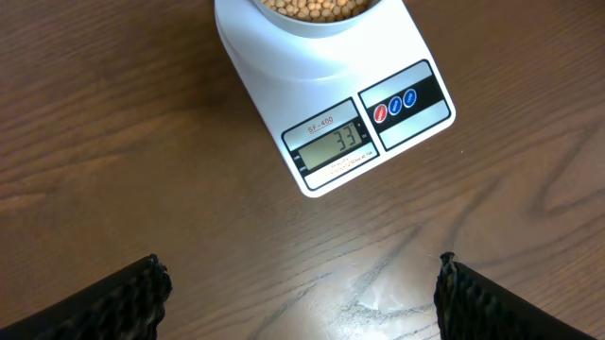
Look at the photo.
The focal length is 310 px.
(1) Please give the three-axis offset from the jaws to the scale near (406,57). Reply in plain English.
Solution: The fingertips need to go 0.086 metres to the right, 0.045 metres up and 0.204 metres forward.
